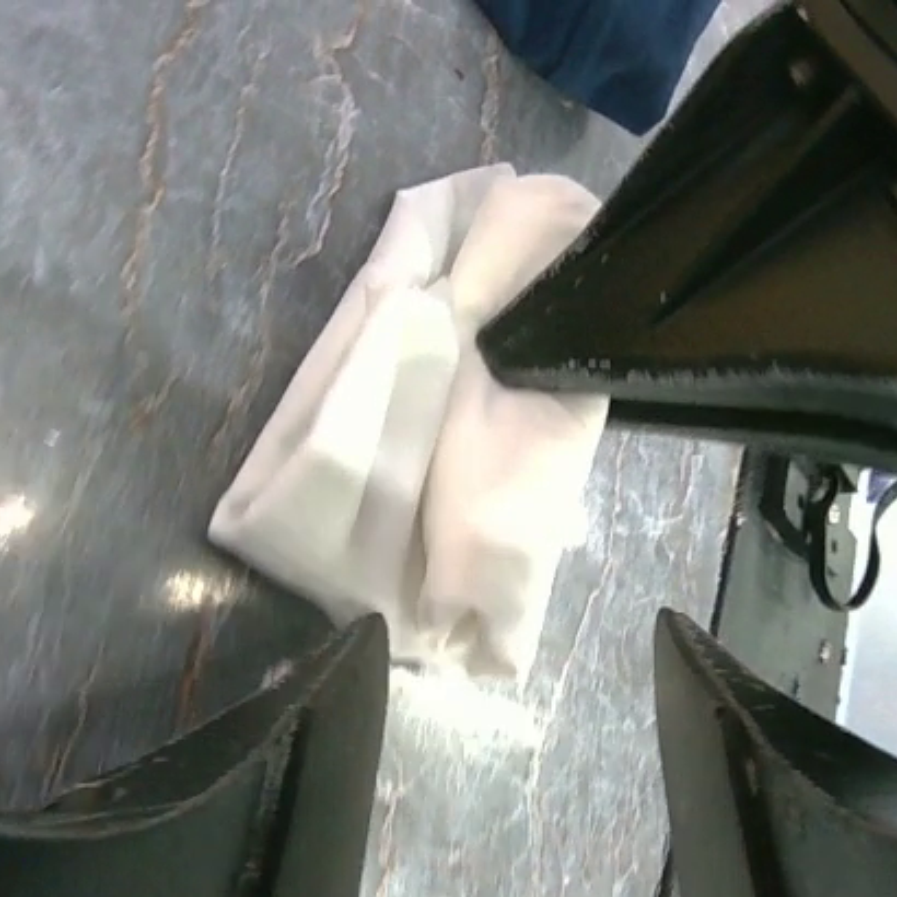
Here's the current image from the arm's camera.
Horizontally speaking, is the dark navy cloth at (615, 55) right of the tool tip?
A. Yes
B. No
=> A. Yes
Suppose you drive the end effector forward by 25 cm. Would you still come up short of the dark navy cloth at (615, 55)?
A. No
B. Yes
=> A. No
